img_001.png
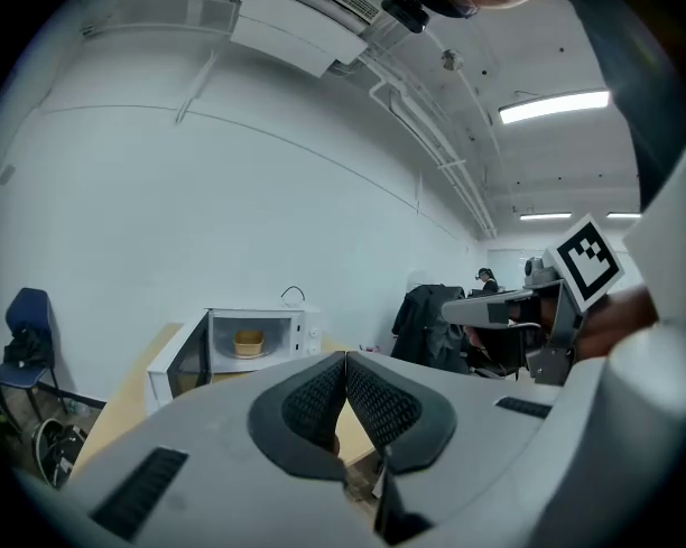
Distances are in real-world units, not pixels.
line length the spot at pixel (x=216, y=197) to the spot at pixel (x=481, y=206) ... 3.8 m
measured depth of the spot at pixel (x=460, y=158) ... 1.6 m
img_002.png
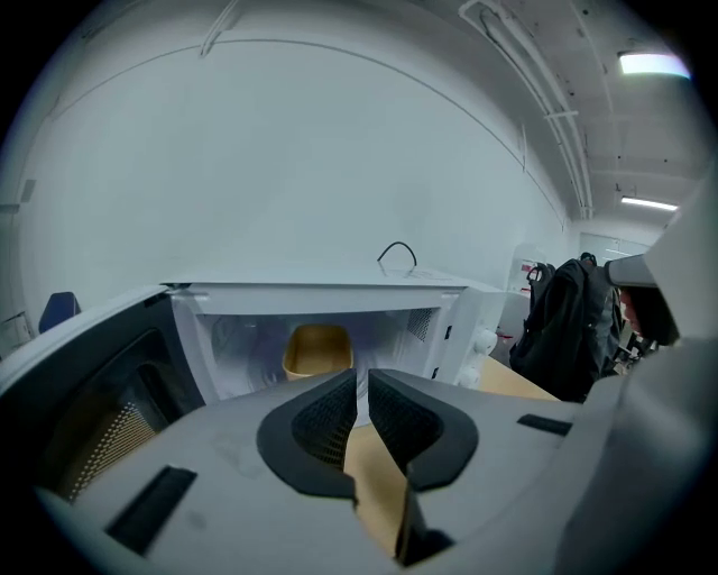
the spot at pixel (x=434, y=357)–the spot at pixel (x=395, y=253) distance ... 0.3 m
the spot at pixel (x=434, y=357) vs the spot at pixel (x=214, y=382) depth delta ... 0.1 m
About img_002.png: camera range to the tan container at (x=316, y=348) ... 0.3 m
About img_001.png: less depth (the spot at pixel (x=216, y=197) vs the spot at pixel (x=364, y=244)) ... the spot at pixel (x=216, y=197)
